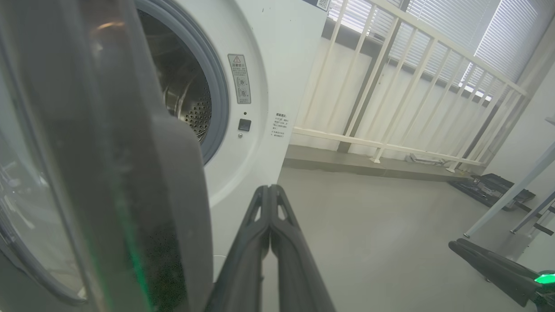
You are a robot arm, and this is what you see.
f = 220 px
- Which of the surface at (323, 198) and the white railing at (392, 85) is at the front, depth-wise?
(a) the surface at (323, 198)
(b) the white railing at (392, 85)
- a
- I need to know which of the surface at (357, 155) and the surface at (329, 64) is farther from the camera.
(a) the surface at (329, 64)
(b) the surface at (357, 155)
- b
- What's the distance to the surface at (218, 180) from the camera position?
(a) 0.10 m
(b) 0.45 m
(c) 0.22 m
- b
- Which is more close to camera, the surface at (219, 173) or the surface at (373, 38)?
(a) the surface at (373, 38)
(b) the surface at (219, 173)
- b
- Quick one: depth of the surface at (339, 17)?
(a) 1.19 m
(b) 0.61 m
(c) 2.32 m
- a
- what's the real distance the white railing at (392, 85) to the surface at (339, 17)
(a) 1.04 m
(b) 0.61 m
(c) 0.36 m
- b
